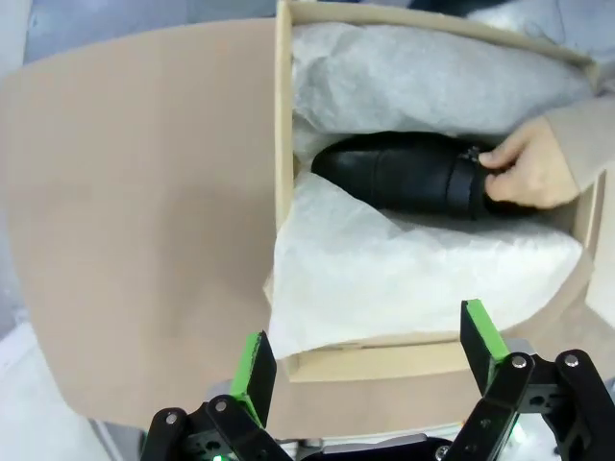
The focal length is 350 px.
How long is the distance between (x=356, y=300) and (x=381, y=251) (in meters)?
0.063

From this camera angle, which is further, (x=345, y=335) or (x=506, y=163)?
(x=345, y=335)

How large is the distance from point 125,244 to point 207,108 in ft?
0.666

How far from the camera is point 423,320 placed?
0.353 m

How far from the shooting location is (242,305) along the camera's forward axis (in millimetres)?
436

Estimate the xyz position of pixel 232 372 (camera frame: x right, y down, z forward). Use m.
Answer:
(-0.110, 0.195, 0.467)

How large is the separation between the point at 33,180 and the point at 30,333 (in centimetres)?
150.3

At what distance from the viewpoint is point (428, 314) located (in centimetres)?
34.7

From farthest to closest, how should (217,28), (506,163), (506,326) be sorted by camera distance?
(506,326) → (217,28) → (506,163)

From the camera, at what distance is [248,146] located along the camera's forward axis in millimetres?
381

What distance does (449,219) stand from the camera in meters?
0.332

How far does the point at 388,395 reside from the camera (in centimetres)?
48.6

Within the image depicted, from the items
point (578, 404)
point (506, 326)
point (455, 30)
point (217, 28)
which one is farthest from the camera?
point (506, 326)

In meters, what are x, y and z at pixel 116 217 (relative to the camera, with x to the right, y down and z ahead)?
(-0.245, -0.024, 0.399)

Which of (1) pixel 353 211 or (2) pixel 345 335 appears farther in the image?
(2) pixel 345 335

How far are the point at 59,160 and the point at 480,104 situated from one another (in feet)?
1.653

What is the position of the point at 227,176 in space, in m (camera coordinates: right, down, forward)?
(-0.094, -0.069, 0.389)

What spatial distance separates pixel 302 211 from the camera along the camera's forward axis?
0.297 metres

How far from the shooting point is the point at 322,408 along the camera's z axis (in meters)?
0.490

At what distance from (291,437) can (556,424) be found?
0.526 m

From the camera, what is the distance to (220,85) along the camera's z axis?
0.360m

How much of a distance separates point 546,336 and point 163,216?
0.605 metres

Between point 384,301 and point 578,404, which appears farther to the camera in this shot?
point 384,301
